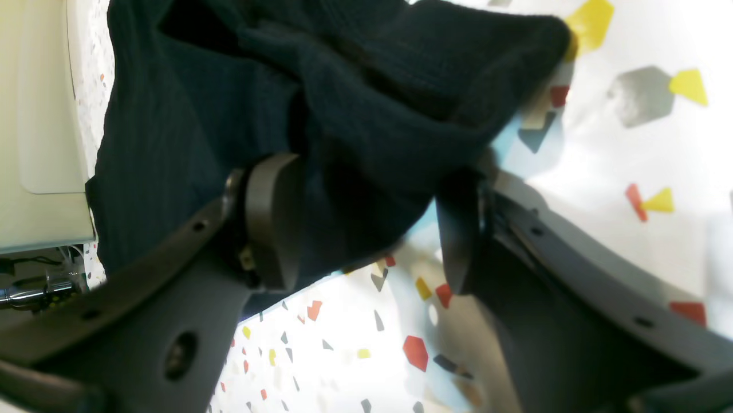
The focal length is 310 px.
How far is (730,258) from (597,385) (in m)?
0.043

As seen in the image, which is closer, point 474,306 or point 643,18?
point 643,18

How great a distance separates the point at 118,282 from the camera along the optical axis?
61mm

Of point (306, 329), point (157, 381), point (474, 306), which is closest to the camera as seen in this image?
point (157, 381)

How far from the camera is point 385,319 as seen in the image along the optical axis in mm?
134

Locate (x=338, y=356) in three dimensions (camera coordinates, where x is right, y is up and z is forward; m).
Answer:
(-0.015, -0.076, 0.160)

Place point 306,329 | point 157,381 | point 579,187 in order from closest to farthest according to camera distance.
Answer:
point 157,381, point 579,187, point 306,329

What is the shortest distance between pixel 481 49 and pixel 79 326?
10.2cm

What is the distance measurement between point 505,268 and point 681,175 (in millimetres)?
43

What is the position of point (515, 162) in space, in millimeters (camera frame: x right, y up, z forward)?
(41, 12, 87)

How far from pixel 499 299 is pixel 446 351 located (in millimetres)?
47

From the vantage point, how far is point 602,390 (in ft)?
0.178

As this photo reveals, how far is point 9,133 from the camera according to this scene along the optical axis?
59.0cm

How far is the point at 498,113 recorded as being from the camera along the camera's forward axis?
0.081 metres

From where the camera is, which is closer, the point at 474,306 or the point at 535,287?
the point at 535,287

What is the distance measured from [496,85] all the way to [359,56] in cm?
4.8

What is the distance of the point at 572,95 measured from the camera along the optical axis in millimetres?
79

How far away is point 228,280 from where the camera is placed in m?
0.082

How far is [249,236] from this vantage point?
0.082 m

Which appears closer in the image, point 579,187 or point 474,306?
point 579,187

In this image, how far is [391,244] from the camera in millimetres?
115

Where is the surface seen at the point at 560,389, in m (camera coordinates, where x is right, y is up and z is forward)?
(0.040, -0.037, 0.064)
